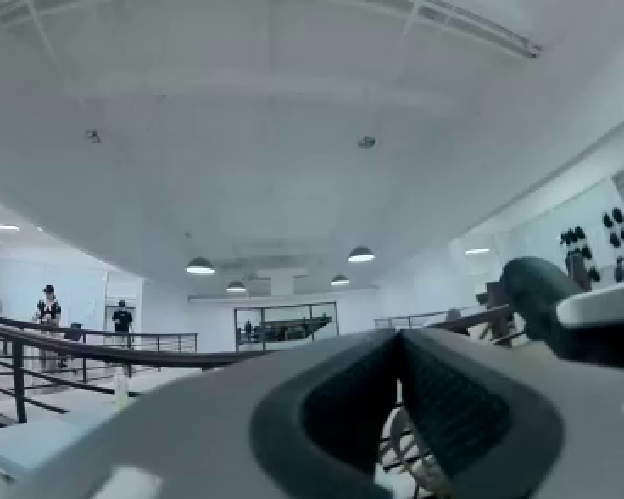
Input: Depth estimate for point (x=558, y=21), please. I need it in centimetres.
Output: Seen from the camera, point (x=558, y=21) lies at a depth of 120.5 cm.
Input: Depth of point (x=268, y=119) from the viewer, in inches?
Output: Point (x=268, y=119) is at a depth of 127.1 in.
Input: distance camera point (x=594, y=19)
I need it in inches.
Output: In camera coordinates, point (x=594, y=19) has a depth of 36.8 in.
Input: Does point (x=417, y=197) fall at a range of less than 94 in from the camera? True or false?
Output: false
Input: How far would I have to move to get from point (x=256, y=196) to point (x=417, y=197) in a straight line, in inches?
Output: The real-world distance between point (x=256, y=196) and point (x=417, y=197) is approximately 127.2 in.
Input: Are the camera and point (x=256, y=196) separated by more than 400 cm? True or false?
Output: true
